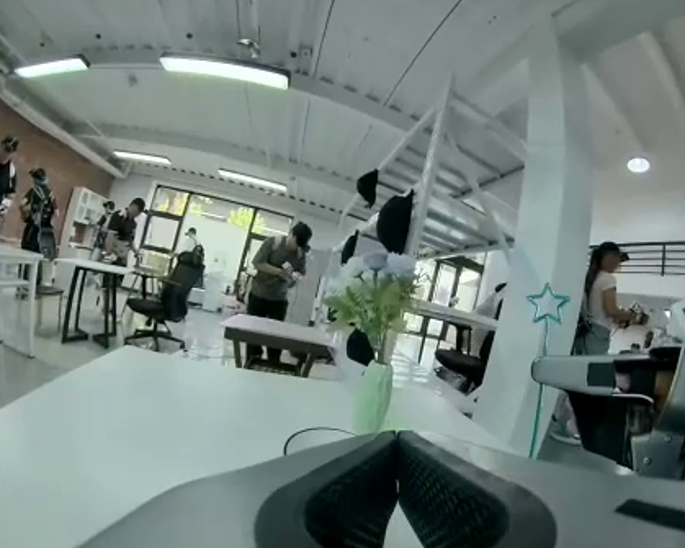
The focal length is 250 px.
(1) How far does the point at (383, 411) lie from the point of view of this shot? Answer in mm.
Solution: About 361 millimeters
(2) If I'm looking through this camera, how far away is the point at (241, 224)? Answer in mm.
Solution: About 5237 millimeters
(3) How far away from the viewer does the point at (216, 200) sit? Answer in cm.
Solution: About 519.7 centimeters
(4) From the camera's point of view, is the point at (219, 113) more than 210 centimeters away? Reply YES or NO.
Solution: YES
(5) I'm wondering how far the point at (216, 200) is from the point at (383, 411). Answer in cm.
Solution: About 585.2 centimeters
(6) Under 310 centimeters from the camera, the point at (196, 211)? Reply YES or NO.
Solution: NO
